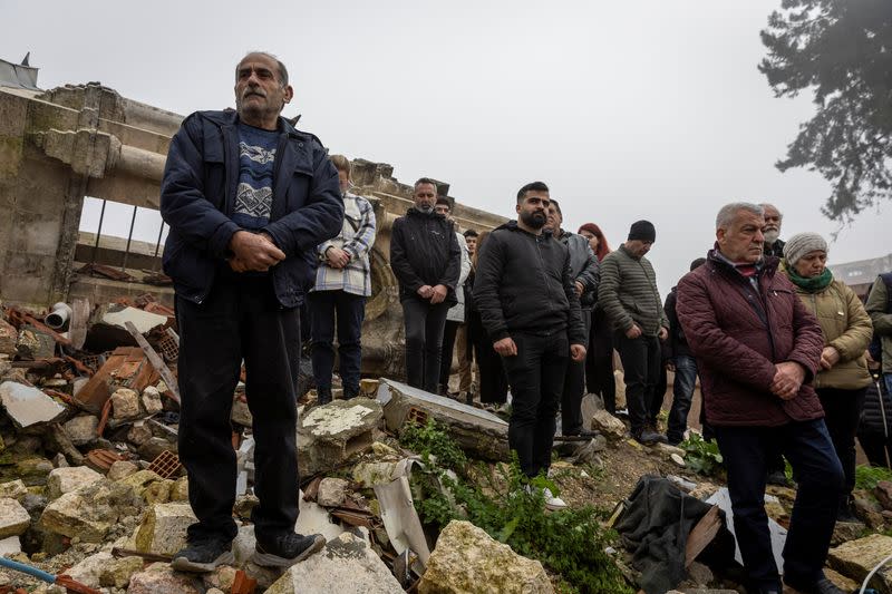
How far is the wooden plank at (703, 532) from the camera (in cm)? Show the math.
Edges: (716, 505), (687, 567)
Actual size ≈ 40.3 cm
Size in pixels = √((716 - 687)² + (567 - 505)²) = 68 px
Focal length ≈ 560 px
Distance from the camera = focal length × actual size / size in pixels = 560 × 40.3 / 68 = 331.9 cm
